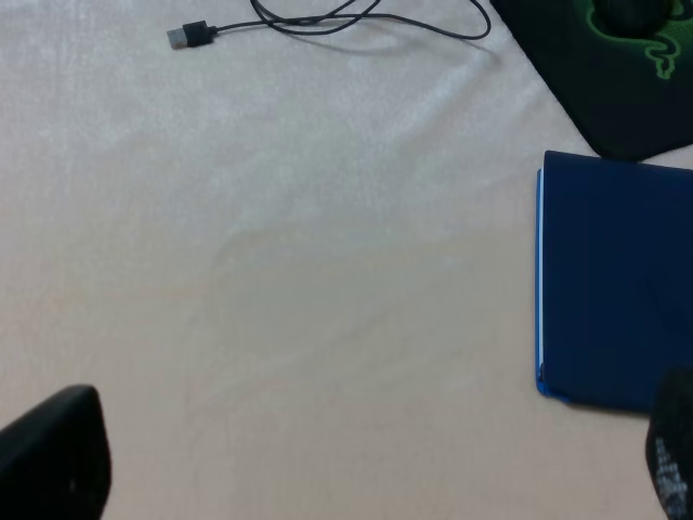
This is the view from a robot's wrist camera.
the point at (x=505, y=418) to the point at (x=400, y=453) straight line (cm)	6.0
depth reading for the point at (x=505, y=418) (cm)	35.1
more remote of the point at (x=400, y=453) and the point at (x=593, y=178)	point at (x=593, y=178)
